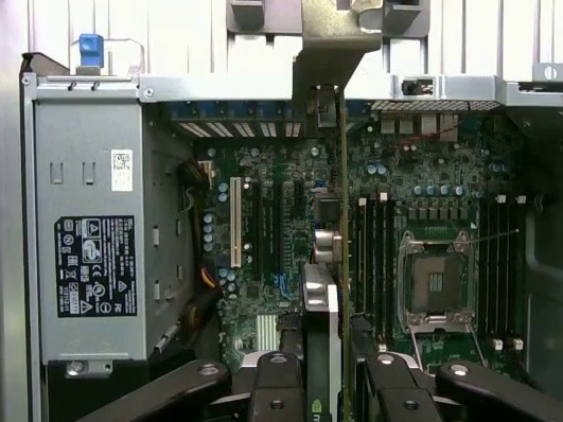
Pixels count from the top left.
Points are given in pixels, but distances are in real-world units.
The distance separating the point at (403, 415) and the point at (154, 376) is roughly 23.0 centimetres.
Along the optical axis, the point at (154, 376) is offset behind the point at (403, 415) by 19.2 centimetres.
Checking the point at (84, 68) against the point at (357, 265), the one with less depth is the point at (84, 68).
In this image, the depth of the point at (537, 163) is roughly 38.4 centimetres.
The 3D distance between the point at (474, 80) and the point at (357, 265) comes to 20.9 centimetres.
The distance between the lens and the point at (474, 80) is 25.5 centimetres.
